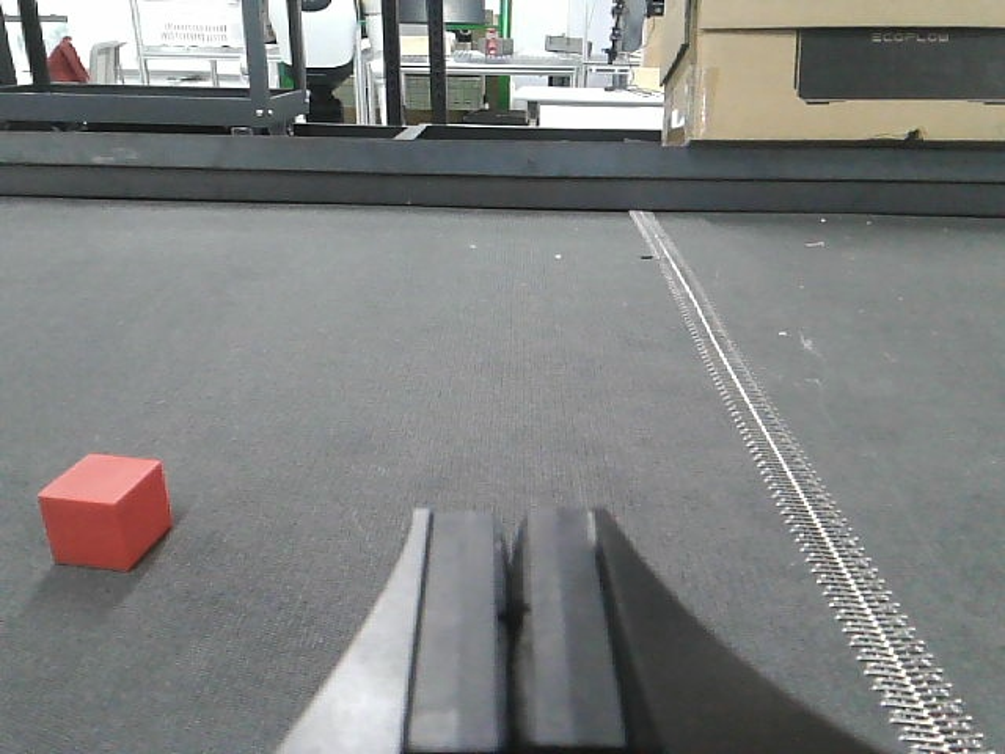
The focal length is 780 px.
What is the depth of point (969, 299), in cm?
65.9
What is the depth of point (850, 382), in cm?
50.7
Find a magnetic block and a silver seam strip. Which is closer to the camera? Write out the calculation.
Magnetic block: at (105, 511), depth ≈ 31.8 cm
Silver seam strip: at (771, 432), depth ≈ 44.6 cm
Comparison: 31.8 < 44.6
Closer: magnetic block
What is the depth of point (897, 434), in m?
0.445
